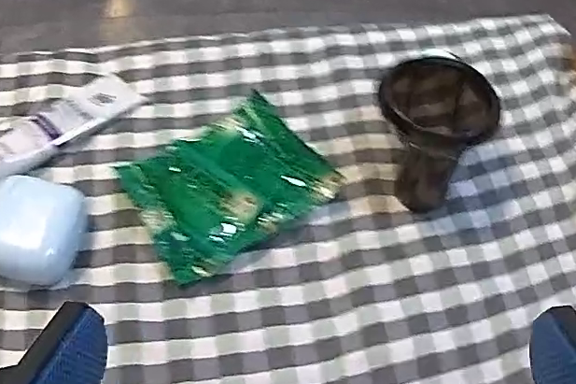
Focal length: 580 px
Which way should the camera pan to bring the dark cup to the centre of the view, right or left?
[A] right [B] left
A

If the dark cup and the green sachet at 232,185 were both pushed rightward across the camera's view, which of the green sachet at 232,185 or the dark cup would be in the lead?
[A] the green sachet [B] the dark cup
B

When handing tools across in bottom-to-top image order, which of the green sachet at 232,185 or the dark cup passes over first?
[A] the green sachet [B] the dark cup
A

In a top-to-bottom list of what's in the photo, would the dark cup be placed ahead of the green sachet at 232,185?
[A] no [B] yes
B

